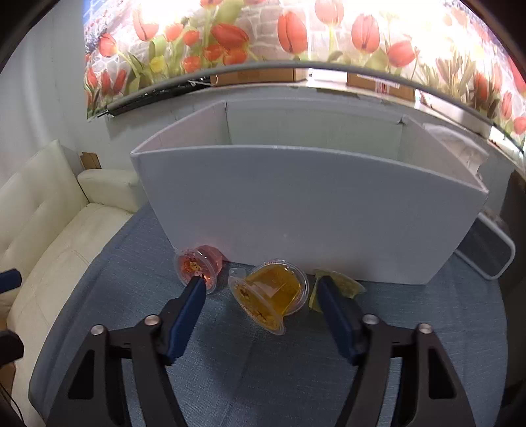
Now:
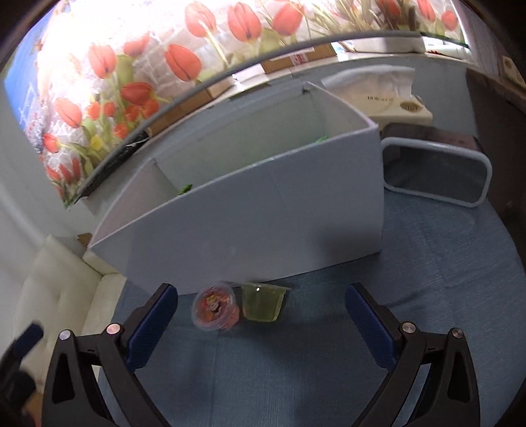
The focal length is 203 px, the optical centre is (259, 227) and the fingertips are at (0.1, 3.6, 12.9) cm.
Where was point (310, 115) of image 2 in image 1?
[394, 144]
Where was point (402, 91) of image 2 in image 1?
[471, 166]
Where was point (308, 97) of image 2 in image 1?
[400, 128]
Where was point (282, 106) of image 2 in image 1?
[377, 125]
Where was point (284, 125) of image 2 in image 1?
[369, 141]
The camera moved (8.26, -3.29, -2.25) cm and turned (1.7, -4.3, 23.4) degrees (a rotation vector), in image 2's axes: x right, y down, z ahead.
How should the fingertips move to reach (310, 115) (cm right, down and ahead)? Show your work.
Match in image 1: (394, 144)
Lens distortion: too large to triangulate
Depth by eye ≈ 24.6 cm
Right of the camera ≈ 7.2 cm
Down from the camera ≈ -15.7 cm
Offset = (right, down, depth) - fingertips = (7.2, -15.7, 24.6) - (0.1, 3.6, 12.9) = (7.1, -19.3, 11.7) cm
If I closed now, would that point be between the fingertips? no
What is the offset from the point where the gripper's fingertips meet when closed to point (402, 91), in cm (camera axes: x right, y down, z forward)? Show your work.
Match in image 1: (471, 166)
Lens distortion: too large to triangulate
Depth by eye ≈ 15.9 cm
Right of the camera ≈ 17.6 cm
Down from the camera ≈ -16.7 cm
Offset = (right, down, depth) - fingertips = (17.6, -16.7, 15.9) - (0.1, 3.6, 12.9) = (17.5, -20.3, 3.0) cm
If I closed now, would that point be between the fingertips? no
